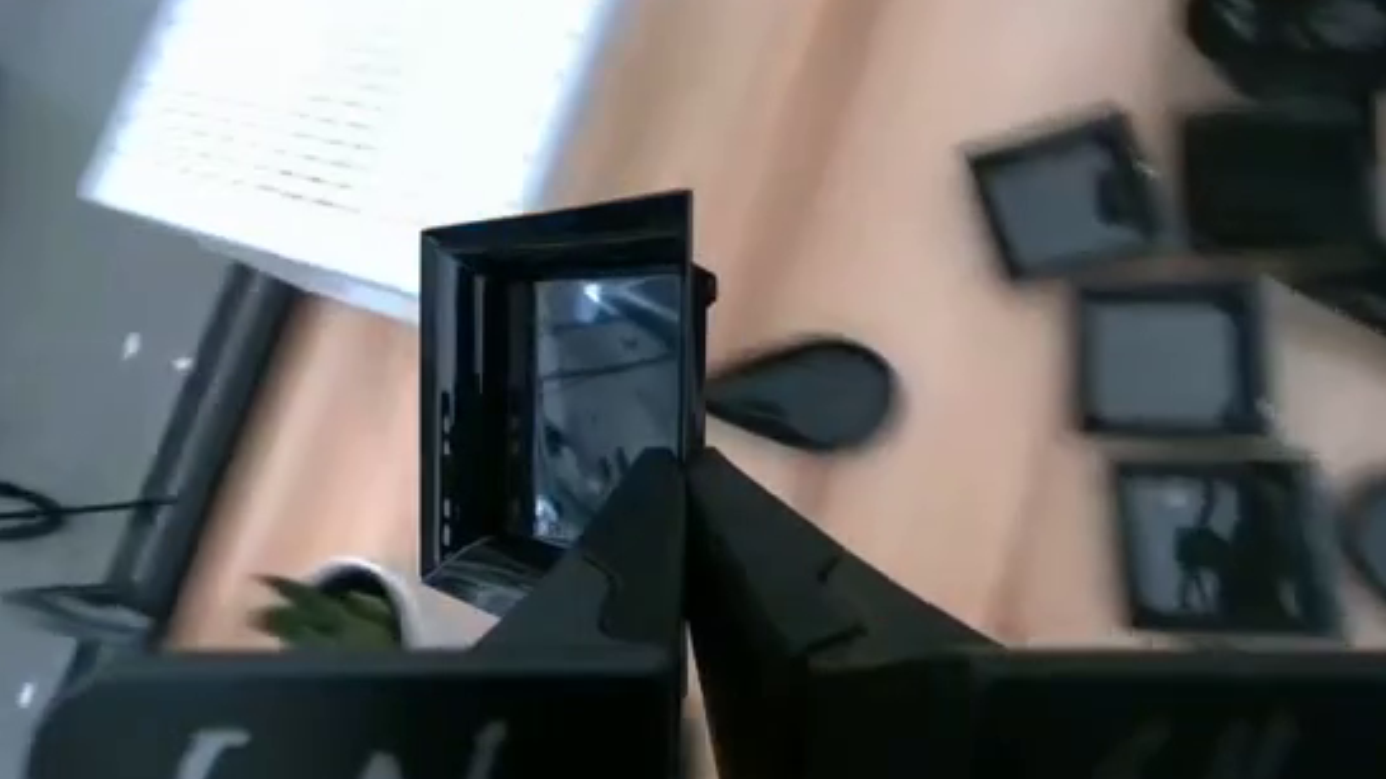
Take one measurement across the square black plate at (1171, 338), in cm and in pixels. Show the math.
Real size: about 5.6 cm
Opposite edges: (1171, 285), (1171, 435)
Size in pixels = 435 - 285 = 150 px
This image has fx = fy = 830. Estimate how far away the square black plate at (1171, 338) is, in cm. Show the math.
Distance from the camera = focal length * real size / size in pixels = 830 * 5.6 / 150 = 31.0 cm
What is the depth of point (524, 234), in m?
0.121
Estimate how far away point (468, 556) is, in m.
0.126
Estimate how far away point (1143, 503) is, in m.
0.291
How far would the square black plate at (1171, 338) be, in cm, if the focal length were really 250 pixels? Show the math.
Distance from the camera = focal length * real size / size in pixels = 250 * 5.6 / 150 = 9.3 cm
